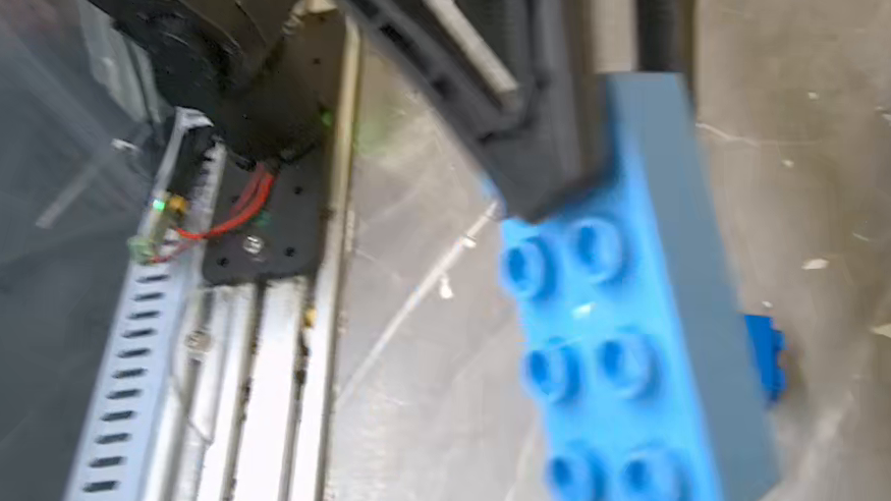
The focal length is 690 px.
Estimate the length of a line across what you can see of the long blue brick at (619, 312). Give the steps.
Real size: about 3.4 cm
Opposite edges: (526, 334), (732, 287)
Apparent size = sqrt((732 - 526)^2 + (334 - 287)^2) = 211 px
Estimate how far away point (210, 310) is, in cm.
39.2
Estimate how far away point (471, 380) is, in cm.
34.9
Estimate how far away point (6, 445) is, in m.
0.369
